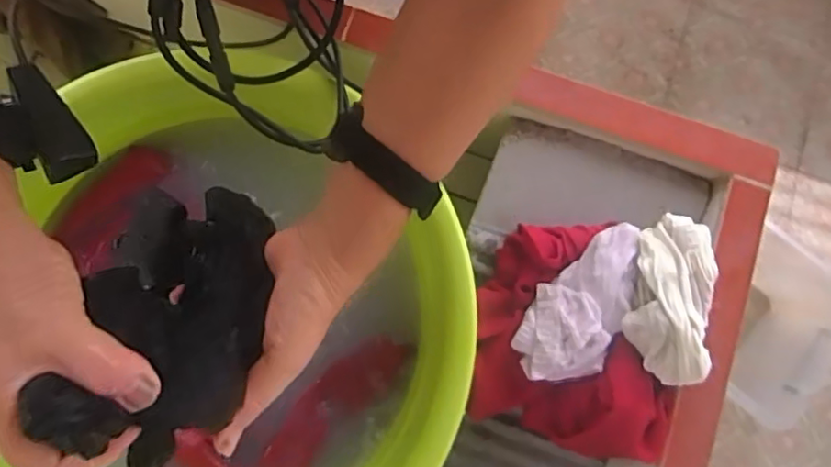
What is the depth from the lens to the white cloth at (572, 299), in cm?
47.8
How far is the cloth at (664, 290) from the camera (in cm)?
45.6
